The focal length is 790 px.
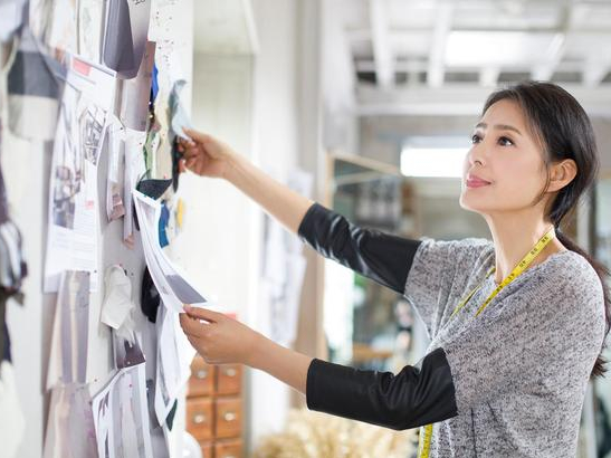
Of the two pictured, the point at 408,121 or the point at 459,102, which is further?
the point at 408,121

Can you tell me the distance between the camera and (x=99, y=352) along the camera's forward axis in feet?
3.11

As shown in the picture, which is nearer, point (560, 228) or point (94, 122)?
point (94, 122)

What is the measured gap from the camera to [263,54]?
10.8ft

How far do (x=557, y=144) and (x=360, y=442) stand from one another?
1531 mm

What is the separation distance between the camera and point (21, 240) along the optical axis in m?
0.66

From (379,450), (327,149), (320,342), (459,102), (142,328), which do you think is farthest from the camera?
(459,102)

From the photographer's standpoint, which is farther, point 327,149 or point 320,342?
point 327,149

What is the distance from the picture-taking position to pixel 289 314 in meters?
3.77

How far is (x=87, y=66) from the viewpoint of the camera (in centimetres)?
83

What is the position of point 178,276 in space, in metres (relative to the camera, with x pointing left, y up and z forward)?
(0.19, -0.07, 1.19)

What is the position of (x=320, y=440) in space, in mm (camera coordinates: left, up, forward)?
(-50, -729, 2709)

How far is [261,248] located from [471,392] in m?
2.18

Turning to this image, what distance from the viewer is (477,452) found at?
1309 mm

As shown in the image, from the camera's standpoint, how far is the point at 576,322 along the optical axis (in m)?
1.23

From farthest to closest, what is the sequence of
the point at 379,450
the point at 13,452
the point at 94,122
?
1. the point at 379,450
2. the point at 94,122
3. the point at 13,452

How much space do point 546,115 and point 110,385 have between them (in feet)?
2.92

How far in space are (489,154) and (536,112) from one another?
112mm

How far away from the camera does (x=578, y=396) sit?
130cm

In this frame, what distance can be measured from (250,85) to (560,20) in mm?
3939

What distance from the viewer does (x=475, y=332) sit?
1225mm

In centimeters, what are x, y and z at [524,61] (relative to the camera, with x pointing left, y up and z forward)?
(-201, 154, 718)

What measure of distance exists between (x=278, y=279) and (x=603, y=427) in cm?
247
